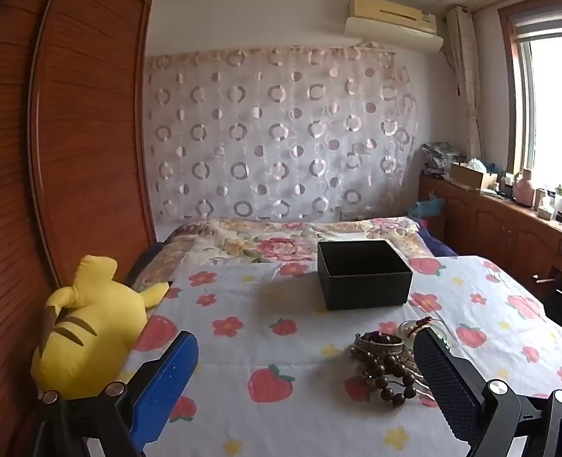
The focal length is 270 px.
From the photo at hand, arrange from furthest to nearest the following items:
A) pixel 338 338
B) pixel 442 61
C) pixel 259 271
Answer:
1. pixel 442 61
2. pixel 259 271
3. pixel 338 338

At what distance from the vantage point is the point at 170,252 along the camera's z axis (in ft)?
3.780

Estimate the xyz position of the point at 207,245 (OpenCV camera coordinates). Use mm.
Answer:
(-350, 77, 1228)

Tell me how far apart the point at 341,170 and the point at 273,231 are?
104.0cm

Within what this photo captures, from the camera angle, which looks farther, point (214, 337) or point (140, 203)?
point (140, 203)

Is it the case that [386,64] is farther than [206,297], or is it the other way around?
[386,64]

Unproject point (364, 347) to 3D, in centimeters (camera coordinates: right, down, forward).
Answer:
(8.9, 12.9, 25.9)

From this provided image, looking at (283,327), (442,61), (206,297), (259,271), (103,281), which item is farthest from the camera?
(442,61)

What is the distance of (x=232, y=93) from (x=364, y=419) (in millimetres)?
2215

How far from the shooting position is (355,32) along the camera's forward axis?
1.729 meters

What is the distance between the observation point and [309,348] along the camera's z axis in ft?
0.989

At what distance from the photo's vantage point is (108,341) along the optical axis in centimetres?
48.1

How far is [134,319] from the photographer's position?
22.91 inches

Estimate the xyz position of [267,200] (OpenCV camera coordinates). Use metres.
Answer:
(-0.116, -0.234, 2.242)

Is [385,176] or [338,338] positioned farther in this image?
[385,176]

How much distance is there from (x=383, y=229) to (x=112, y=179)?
1.375 metres

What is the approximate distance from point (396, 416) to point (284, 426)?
11.0 cm

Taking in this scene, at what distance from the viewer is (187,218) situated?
2.254 m

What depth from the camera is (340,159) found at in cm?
215.1

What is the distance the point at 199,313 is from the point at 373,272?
0.310 m

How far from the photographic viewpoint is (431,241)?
1255mm

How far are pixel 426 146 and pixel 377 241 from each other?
2.132 meters

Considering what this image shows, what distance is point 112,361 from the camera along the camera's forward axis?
46.0 cm
